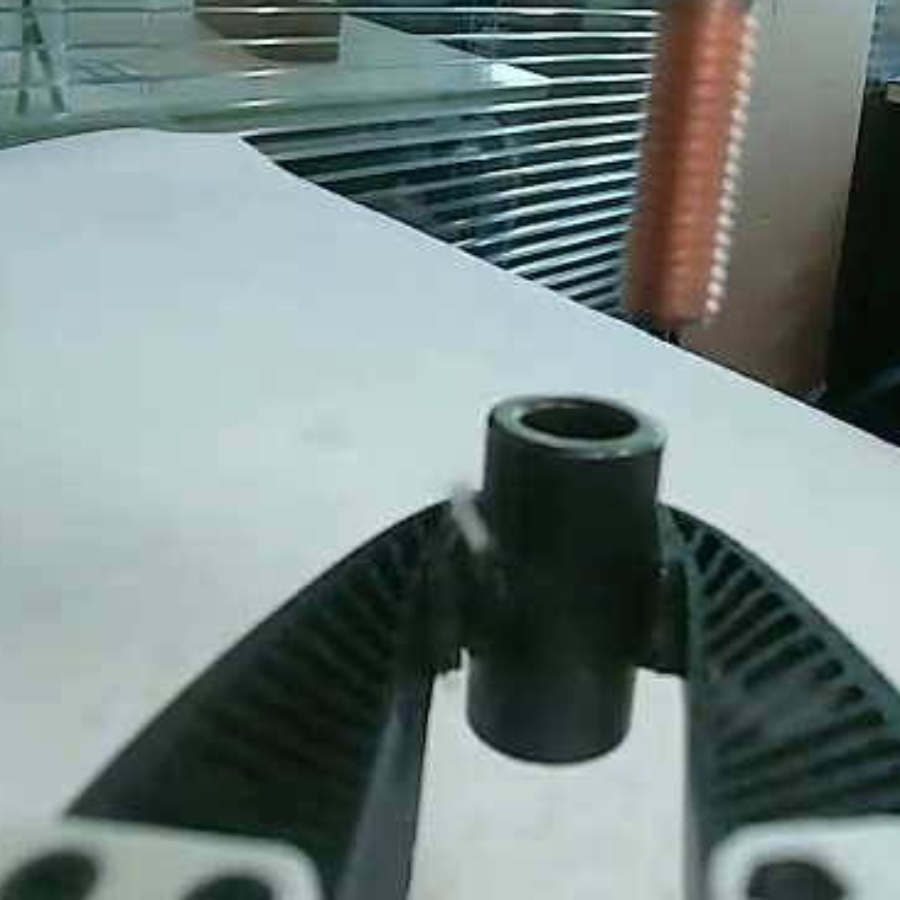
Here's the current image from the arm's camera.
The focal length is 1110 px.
(1) What's the grasp width for the sleeve @ (569, 574)?
Solution: Approximately 0.9 inches.
(2) How long is the sleeve @ (569, 574) in actual size?
Solution: Approximately 1.7 inches.
(3) How far does the camera sit from the sleeve @ (569, 574)?
Solution: Approximately 4.9 inches.
